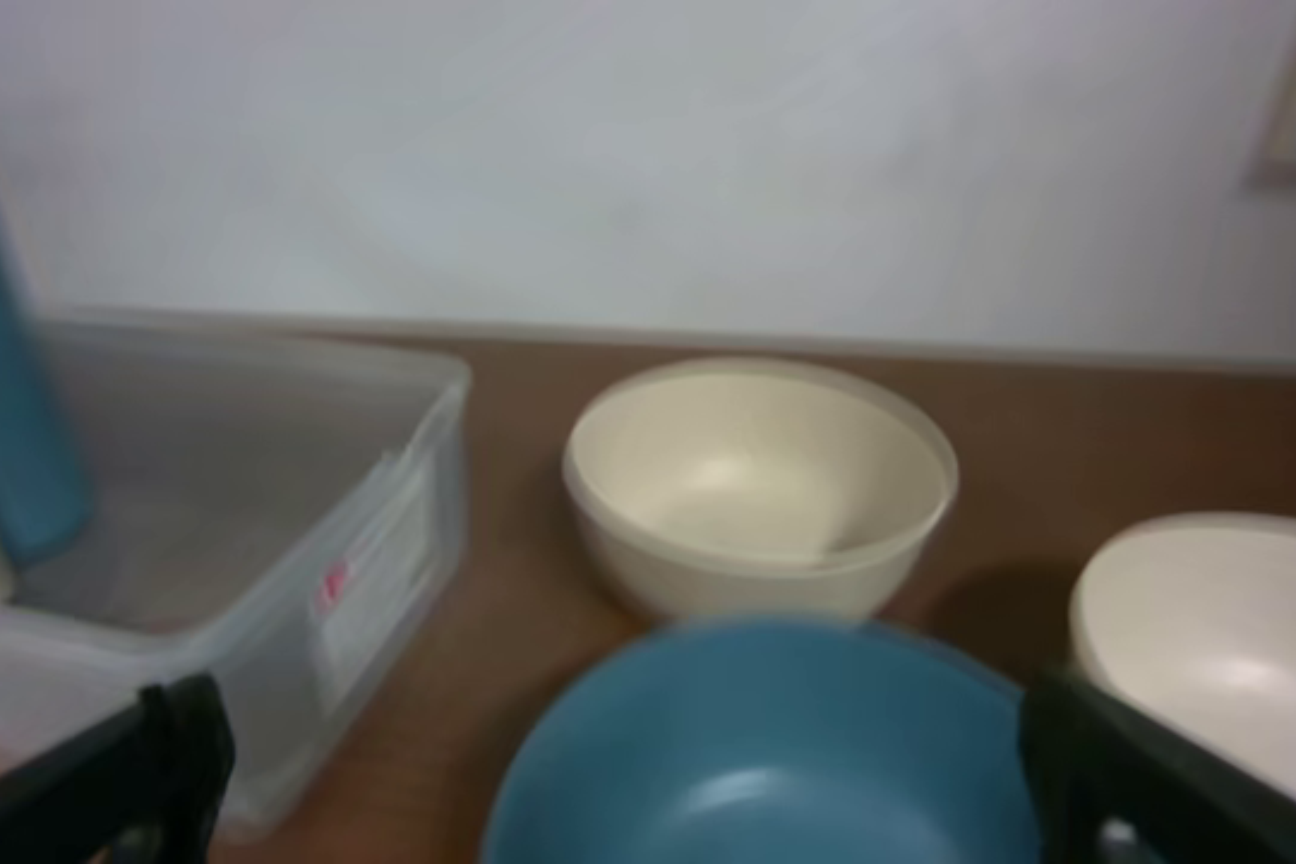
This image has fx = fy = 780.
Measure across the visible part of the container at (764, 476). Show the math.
Real span ~ 16.4 cm
Edges: (567, 485), (953, 490)
Apparent span = sqrt((953 - 567)**2 + (490 - 485)**2) = 386 px
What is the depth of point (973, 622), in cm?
34.9
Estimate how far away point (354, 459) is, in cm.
38.3
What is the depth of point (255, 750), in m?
0.242
